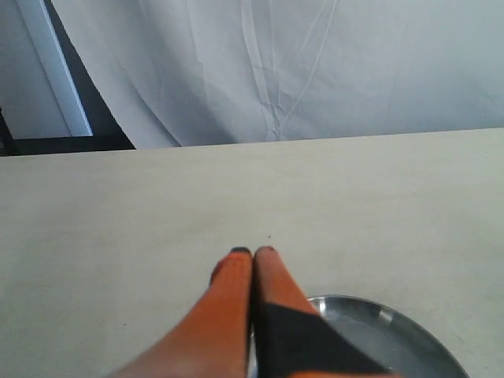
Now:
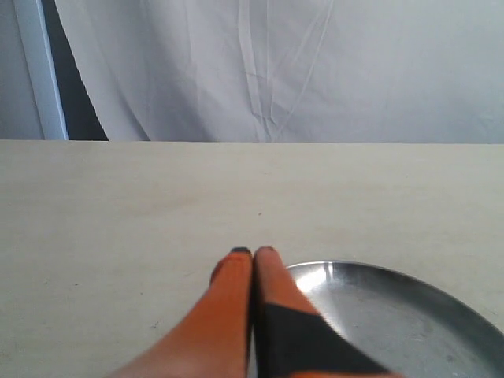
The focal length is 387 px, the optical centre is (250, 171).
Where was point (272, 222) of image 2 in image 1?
[280, 246]
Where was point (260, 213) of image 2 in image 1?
[269, 236]
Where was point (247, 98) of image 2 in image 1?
[255, 88]
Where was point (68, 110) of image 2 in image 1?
[84, 96]
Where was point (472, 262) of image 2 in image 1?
[452, 284]
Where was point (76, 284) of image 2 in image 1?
[123, 325]
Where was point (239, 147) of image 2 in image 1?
[248, 150]
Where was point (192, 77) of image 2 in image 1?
[200, 73]
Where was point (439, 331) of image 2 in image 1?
[413, 361]
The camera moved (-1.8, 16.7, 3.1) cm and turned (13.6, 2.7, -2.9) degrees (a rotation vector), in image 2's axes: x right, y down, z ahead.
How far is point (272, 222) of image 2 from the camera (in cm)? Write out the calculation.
Same point in image 1: (280, 246)
Lens distortion: small
Without the rotation = (280, 246) rotated by (-13.6, -2.7, 2.9) degrees = (257, 349)
Disparity in y = 349 - 222 = 127 px
Pixels from centre = 349 - 171 = 178 px
Depth = (focal length * move down - pixels from centre * move ahead) / disparity = (387 * 16.7 - 178 * 3.1) / 127 = (6462.9 - 551.8) / 127 = 5911.1 / 127 = 46.5 cm
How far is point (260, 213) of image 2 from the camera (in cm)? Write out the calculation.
Same point in image 1: (269, 236)
Lens distortion: small
Without the rotation = (269, 236) rotated by (-13.6, -2.7, 2.9) degrees = (245, 337)
Disparity in y = 337 - 213 = 124 px
Pixels from centre = 337 - 171 = 166 px
Depth = (focal length * move down - pixels from centre * move ahead) / disparity = (387 * 16.7 - 166 * 3.1) / 124 = (6462.9 - 514.6) / 124 = 5948.3 / 124 = 48.0 cm
